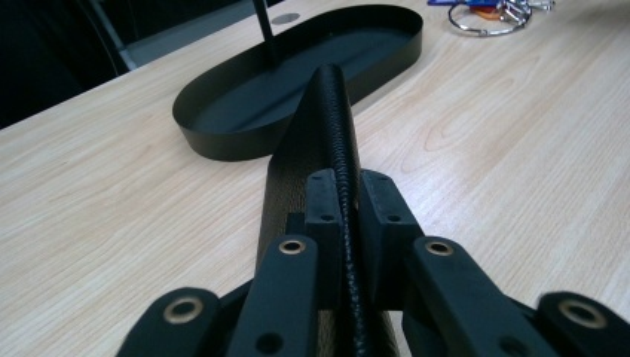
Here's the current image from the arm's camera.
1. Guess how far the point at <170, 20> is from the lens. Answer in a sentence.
It's about 143.8 cm away.
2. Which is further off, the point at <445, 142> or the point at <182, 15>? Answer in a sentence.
I'd go with the point at <182, 15>.
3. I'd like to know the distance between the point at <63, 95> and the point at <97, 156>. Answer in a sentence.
I get 128.3 cm.
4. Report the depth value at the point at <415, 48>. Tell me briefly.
Roughly 33.4 cm from the viewpoint.
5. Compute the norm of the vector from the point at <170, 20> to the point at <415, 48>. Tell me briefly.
Straight line: 145.5 cm.
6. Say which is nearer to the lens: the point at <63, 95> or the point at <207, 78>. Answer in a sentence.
The closer one is the point at <207, 78>.
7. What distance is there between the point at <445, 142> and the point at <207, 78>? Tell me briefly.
Around 25.7 cm.
